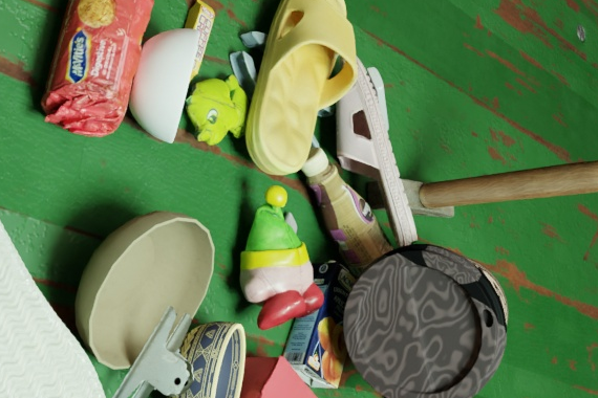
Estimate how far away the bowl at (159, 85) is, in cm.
93.8
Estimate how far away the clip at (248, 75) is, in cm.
110.2
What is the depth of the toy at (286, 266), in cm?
102.6
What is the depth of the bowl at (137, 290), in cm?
87.8
